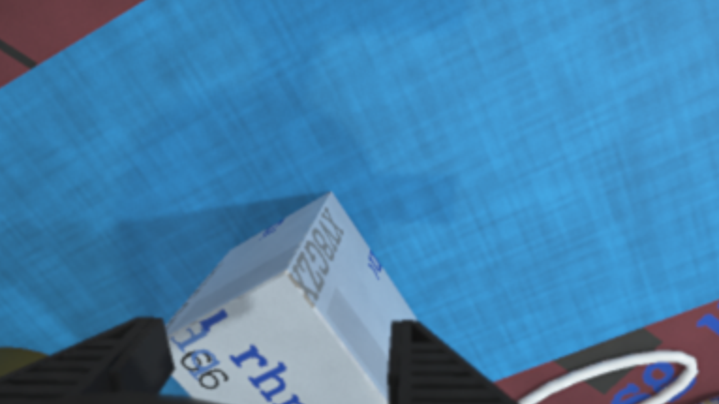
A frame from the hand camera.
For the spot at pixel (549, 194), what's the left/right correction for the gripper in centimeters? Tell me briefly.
Something like 8.5 centimeters to the right.
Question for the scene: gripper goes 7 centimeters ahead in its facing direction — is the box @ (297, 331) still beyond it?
No.
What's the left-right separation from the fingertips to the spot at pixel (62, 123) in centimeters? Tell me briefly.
Estimate: 11.4 centimeters to the left.
